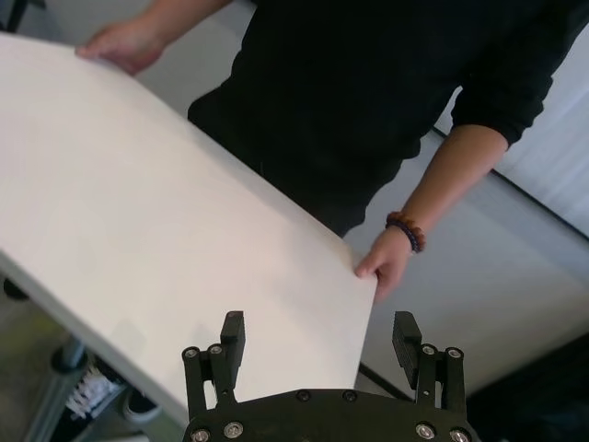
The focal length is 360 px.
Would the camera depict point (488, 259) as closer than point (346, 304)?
No

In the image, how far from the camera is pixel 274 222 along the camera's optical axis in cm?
49.4

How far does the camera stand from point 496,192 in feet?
3.955

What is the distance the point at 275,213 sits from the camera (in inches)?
20.37

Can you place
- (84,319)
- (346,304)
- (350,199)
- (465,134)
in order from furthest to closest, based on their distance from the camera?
(350,199), (465,134), (346,304), (84,319)

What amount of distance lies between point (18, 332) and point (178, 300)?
1018mm

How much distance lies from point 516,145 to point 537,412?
0.914 metres

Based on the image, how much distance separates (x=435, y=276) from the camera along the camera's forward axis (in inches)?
52.71

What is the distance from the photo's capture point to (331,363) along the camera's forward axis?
1.121ft

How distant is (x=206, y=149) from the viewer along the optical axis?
544 mm

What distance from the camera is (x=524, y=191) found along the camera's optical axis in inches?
46.35

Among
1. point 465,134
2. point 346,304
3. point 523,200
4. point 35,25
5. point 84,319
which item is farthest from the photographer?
point 35,25

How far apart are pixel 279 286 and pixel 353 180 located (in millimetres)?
300

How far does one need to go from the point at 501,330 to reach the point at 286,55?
1272mm

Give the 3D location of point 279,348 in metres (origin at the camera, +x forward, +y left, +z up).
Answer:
(0.319, 0.015, -0.108)

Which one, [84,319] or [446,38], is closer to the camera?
[84,319]

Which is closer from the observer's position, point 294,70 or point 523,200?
point 294,70

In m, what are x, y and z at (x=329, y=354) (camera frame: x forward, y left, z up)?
(0.351, -0.032, -0.125)

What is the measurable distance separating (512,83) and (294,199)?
0.374 meters

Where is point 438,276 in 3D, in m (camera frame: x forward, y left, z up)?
(1.336, -0.524, -0.190)

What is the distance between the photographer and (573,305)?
4.037 feet

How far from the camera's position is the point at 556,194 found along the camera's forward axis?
1154 mm

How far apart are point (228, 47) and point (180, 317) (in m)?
1.418
